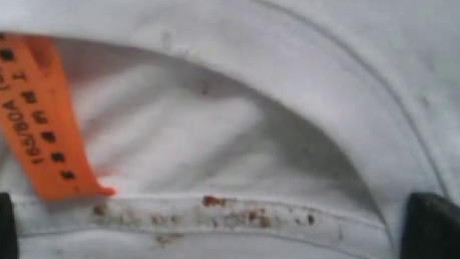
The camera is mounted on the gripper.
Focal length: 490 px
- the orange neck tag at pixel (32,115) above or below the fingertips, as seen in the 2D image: above
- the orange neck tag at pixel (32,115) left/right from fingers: left: 3.8 centimeters
